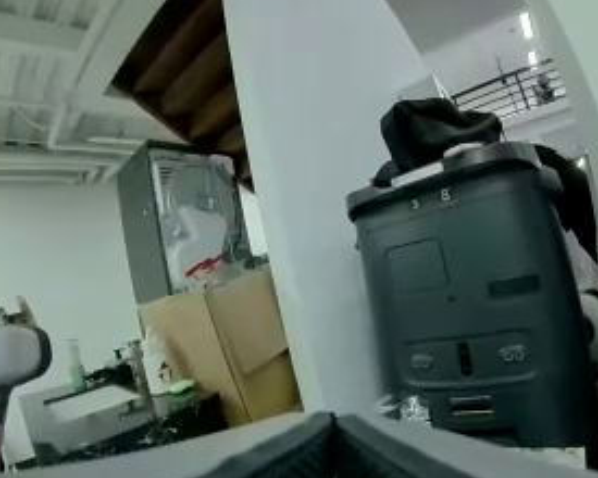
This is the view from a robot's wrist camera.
Find the distance between the surface at (355, 140) and the camera.
A. 3.0 meters
B. 2.1 meters
C. 1.4 meters
C
Need to know if the surface at (59, 257) is further from the camera than the surface at (283, 174).
A. Yes
B. No
A
The surface at (355, 140) and the surface at (133, 161): distance?
A. 0.6 meters
B. 1.2 meters
C. 0.3 meters
D. 2.6 meters
B
